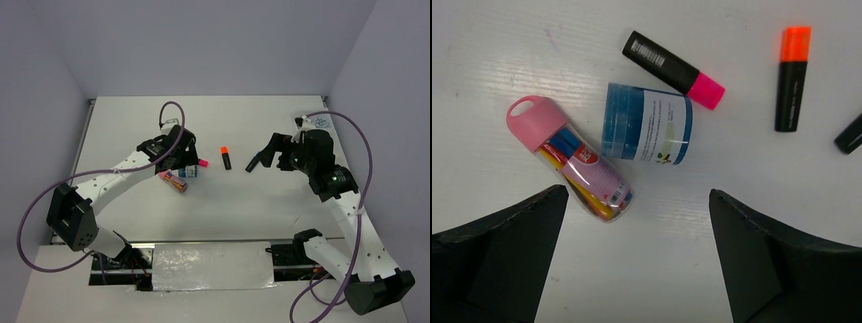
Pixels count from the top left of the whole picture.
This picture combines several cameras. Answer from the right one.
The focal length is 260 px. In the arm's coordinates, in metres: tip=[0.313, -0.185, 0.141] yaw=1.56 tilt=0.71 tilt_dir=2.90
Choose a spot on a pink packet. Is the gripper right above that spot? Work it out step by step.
Pink packet: pixel (576, 161)
Going straight down, the gripper lands at: (618, 156)
Gap right in the picture ≈ -0.039 m
Gap up in the picture ≈ 0.004 m
Picture right, in the arm's axes = (cos(yaw), sin(yaw)) = (cos(1.56), sin(1.56)) = (0.011, 1.000)
Picture up, in the arm's axes = (-sin(yaw), cos(yaw)) = (-1.000, 0.011)
Move = gap right × picture right + gap up × picture up = -0.039 × (0.011, 1.000) + 0.004 × (-1.000, 0.011) = (-0.004, -0.039) m
Goal = tip + move = (0.313, -0.185) + (-0.004, -0.039) = (0.309, -0.224) m
Length of the move = √((-0.004)² + (-0.039)²) = 0.039 m
Lined up (within 0.02 m)? 0.039 ≥ 0.02, so no
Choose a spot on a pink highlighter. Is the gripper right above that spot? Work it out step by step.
Pink highlighter: pixel (674, 68)
Going straight down, the gripper lands at: (618, 156)
Gap right in the picture ≈ 0.052 m
Gap up in the picture ≈ 0.086 m
Picture right, in the arm's axes = (cos(yaw), sin(yaw)) = (cos(1.56), sin(1.56)) = (0.011, 1.000)
Picture up, in the arm's axes = (-sin(yaw), cos(yaw)) = (-1.000, 0.011)
Move = gap right × picture right + gap up × picture up = 0.052 × (0.011, 1.000) + 0.086 × (-1.000, 0.011) = (-0.085, 0.053) m
Goal = tip + move = (0.313, -0.185) + (-0.085, 0.053) = (0.228, -0.132) m
Length of the move = √((-0.085)² + 0.053²) = 0.100 m
Lined up (within 0.02 m)? 0.100 ≥ 0.02, so no
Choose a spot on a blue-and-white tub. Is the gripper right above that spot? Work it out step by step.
Blue-and-white tub: pixel (647, 124)
Going straight down, the gripper lands at: (618, 156)
Gap right in the picture ≈ 0.018 m
Gap up in the picture ≈ 0.036 m
Picture right, in the arm's axes = (cos(yaw), sin(yaw)) = (cos(1.56), sin(1.56)) = (0.011, 1.000)
Picture up, in the arm's axes = (-sin(yaw), cos(yaw)) = (-1.000, 0.011)
Move = gap right × picture right + gap up × picture up = 0.018 × (0.011, 1.000) + 0.036 × (-1.000, 0.011) = (-0.036, 0.018) m
Goal = tip + move = (0.313, -0.185) + (-0.036, 0.018) = (0.277, -0.167) m
Length of the move = √((-0.036)² + 0.018²) = 0.040 m
Lined up (within 0.02 m)? 0.040 ≥ 0.02, so no
